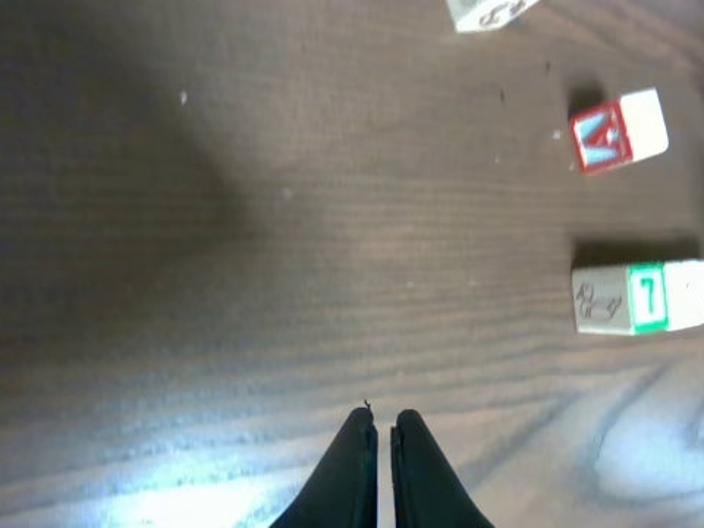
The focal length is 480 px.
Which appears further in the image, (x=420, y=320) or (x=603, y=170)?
(x=603, y=170)

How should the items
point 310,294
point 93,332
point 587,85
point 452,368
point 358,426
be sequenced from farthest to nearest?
point 587,85
point 452,368
point 310,294
point 93,332
point 358,426

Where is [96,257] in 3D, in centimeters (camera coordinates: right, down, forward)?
(-7.4, -0.2, 14.2)

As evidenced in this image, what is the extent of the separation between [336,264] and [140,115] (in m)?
0.079

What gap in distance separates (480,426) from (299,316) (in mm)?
94

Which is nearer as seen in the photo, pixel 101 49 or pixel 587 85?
pixel 101 49

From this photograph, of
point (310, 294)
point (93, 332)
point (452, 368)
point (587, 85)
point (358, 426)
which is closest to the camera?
point (358, 426)

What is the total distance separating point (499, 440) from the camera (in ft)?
0.667

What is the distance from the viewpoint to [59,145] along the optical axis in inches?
5.53

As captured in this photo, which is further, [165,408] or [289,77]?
[289,77]

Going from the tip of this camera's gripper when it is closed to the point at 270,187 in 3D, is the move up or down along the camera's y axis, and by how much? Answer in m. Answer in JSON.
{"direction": "up", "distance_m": 0.061}

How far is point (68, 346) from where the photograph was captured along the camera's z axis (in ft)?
0.452

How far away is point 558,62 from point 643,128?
55 mm

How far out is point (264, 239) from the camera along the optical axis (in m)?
0.165

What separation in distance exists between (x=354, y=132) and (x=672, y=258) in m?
0.215

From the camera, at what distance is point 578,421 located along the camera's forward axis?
22.6 cm

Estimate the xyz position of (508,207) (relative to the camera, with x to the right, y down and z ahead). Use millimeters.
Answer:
(72, -26, 215)

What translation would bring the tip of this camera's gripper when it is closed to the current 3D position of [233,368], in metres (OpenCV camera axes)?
(-0.044, 0.000, 0.062)

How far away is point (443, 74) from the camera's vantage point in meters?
0.204

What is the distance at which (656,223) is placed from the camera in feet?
0.872

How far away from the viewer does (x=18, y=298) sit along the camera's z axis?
134 millimetres

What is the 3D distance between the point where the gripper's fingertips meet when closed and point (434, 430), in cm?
10.3

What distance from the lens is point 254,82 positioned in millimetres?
167

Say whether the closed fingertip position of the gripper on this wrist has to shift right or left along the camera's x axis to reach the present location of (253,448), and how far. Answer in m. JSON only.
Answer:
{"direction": "left", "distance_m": 0.038}

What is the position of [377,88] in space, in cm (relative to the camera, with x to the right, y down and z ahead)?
(1.1, -7.0, 18.9)

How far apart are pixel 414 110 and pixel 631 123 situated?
105mm
